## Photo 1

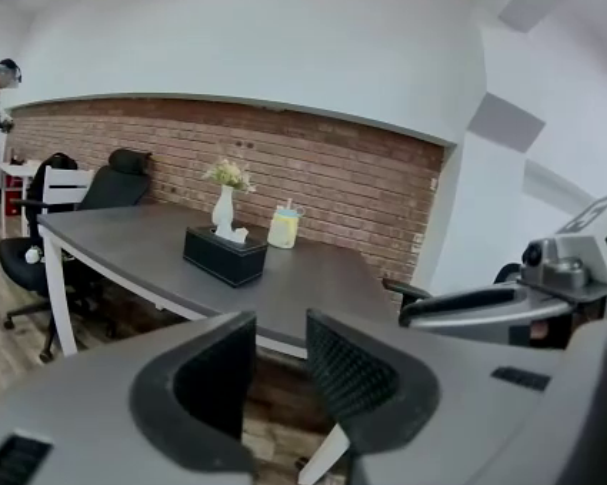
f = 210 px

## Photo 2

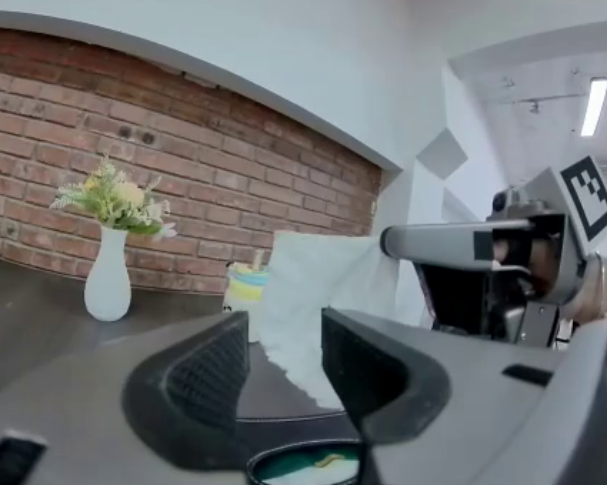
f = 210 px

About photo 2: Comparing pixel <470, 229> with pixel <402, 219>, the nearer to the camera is pixel <470, 229>.
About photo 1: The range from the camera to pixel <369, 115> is 92.0 centimeters.
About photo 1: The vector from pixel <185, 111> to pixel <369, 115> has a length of 110.0 centimeters.
